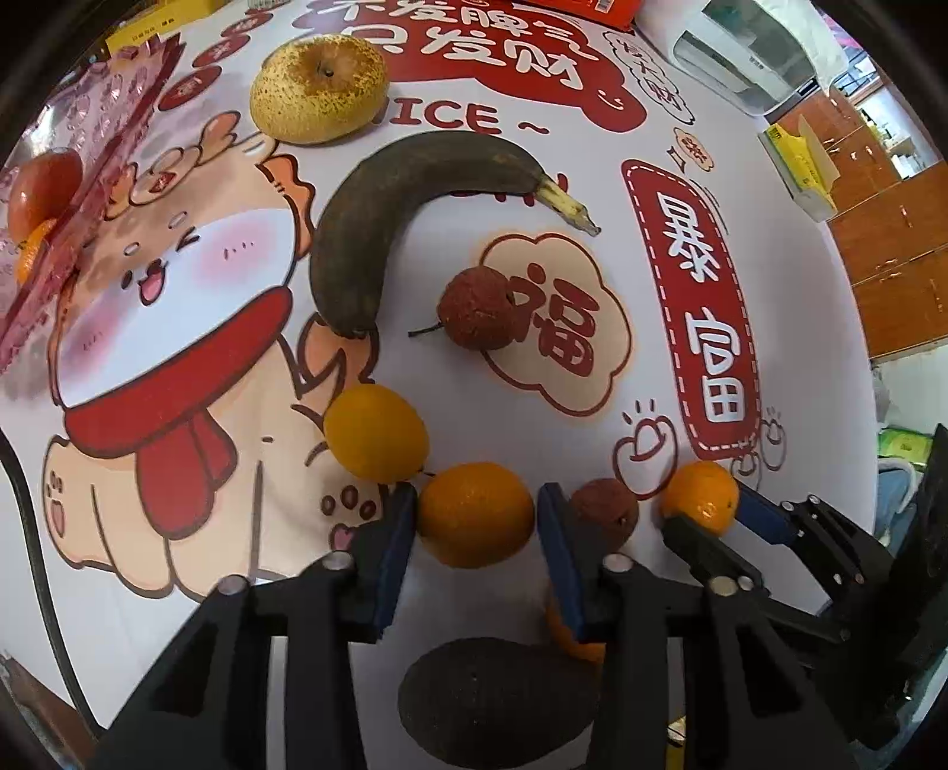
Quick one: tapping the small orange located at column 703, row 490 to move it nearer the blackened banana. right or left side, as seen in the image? right
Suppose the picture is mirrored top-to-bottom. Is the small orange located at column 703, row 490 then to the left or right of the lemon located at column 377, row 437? right
